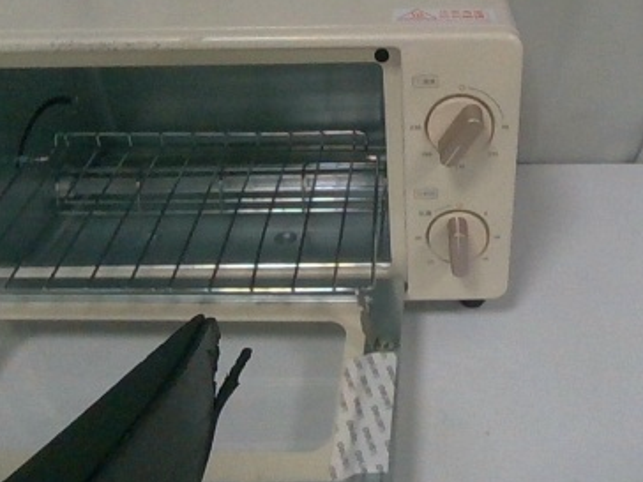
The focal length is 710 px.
Query: After going 12 centimeters forward, am I still short of the sticker @ (359, 452)? True or false?
Result: true
Query: How far do the fingertips need to slide left or right to match up with the sticker @ (359, 452)?
Result: Approximately 3.7 centimeters to the left.
